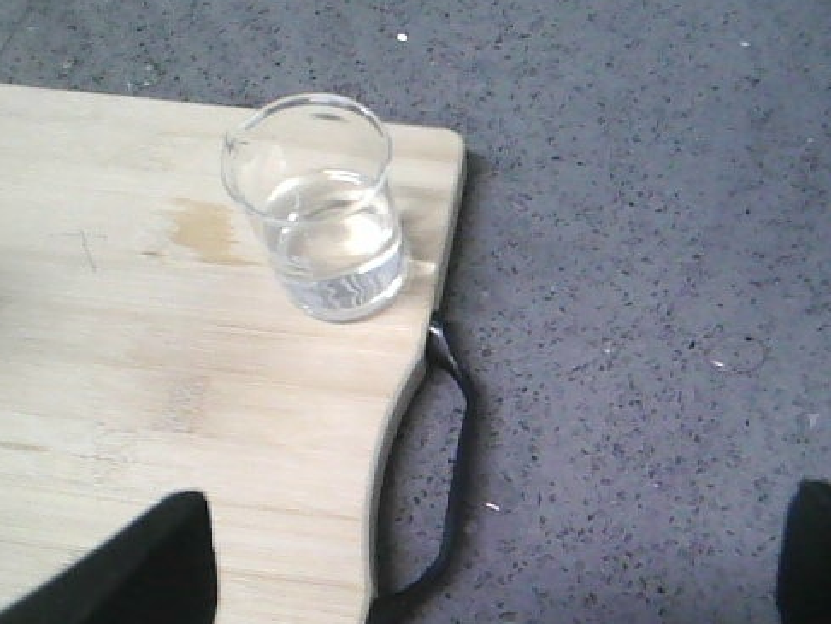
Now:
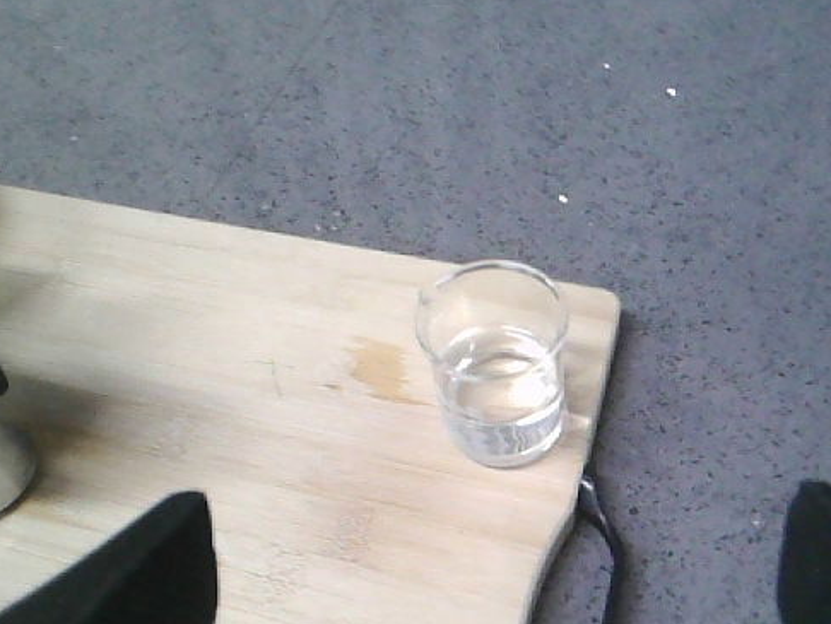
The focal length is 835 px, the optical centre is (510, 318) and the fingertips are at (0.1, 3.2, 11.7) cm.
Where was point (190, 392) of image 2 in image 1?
out of view
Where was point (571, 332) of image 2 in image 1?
[409, 175]
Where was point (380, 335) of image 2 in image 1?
[203, 195]
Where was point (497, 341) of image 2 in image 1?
[327, 190]
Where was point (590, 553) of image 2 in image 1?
[444, 398]
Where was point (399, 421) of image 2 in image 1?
[228, 284]
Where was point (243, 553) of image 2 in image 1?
[66, 435]
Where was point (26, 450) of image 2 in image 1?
out of view
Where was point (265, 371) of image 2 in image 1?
[75, 244]
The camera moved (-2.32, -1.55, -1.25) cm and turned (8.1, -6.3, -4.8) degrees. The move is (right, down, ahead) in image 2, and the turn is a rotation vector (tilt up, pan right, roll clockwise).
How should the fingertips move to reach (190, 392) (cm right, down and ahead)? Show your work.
Same point in image 1: out of view, so can't triangulate
Depth: about 32.6 cm
Right of the camera = (x - centre x) * depth / focal length = (190 - 510) * 32.6 / 835 = -12.5 cm
Down from the camera = (y - centre y) * depth / focal length = (392 - 318) * 32.6 / 835 = 2.9 cm
Offset = (right, down, depth) - fingertips = (-12.5, 2.9, 32.6) - (0.1, 3.2, 11.7) = (-12.6, -0.3, 20.9) cm
Is that point where the fingertips would close? no
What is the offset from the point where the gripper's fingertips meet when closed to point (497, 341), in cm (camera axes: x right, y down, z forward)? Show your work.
Same point in image 1: (327, 190)
Lens distortion: small
Without the rotation = (327, 190) rotated by (-8.1, 6.3, 4.8) degrees = (429, 300)
Parallax in x = 429 - 497 = -68 px
Pixels from centre = 429 - 510 = -81 px
Depth = (focal length * move right - pixels from centre * move ahead) / parallax = (835 * (-2.32) - (-81) * (-1.25)) / (-68) = (-1937.2 - 101.25) / (-68) = -2038.45 / (-68) = 30.0 cm
Right of the camera = (x - centre x) * depth / focal length = (497 - 510) * 30.0 / 835 = -0.5 cm
Down from the camera = (y - centre y) * depth / focal length = (341 - 318) * 30.0 / 835 = 0.8 cm
Offset = (right, down, depth) - fingertips = (-0.5, 0.8, 30.0) - (0.1, 3.2, 11.7) = (-0.6, -2.4, 18.3) cm
Is that point where the fingertips would close? no
